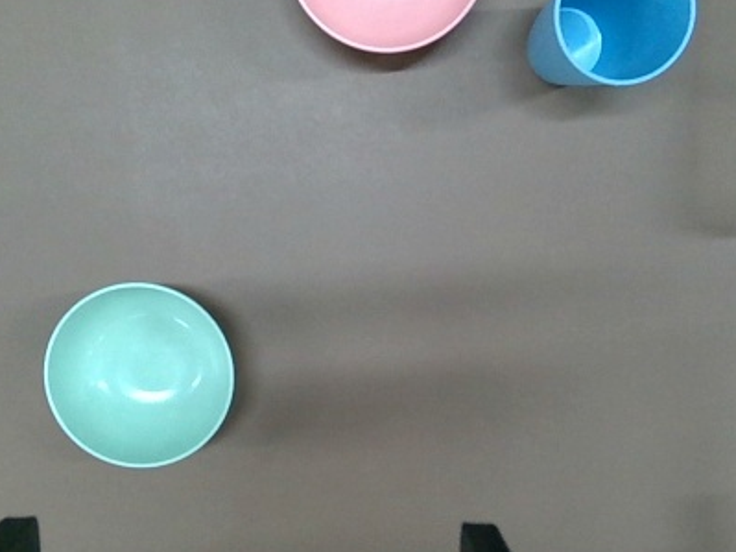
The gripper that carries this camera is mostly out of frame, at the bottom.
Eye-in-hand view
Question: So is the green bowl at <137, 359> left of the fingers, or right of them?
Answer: left

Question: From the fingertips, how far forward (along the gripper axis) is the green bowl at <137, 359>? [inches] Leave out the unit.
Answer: 15.4

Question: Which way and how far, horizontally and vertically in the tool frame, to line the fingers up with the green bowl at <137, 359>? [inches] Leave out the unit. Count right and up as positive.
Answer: -4.5, -1.9

